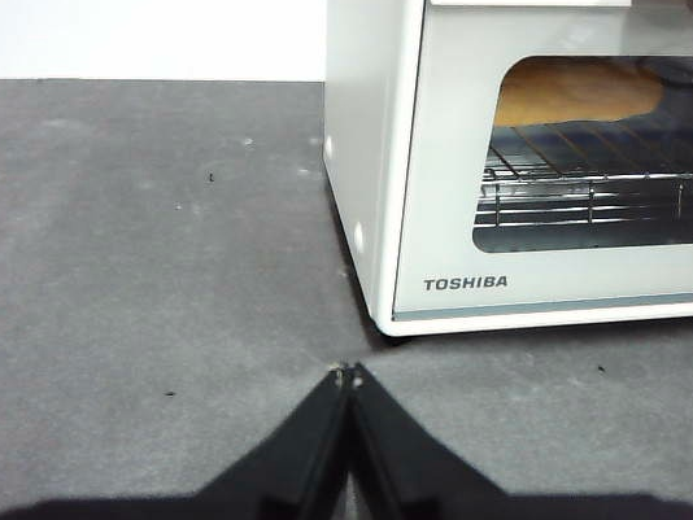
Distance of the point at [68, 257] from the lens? 37.2cm
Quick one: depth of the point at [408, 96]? 22.1cm
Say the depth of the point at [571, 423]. 27.3cm
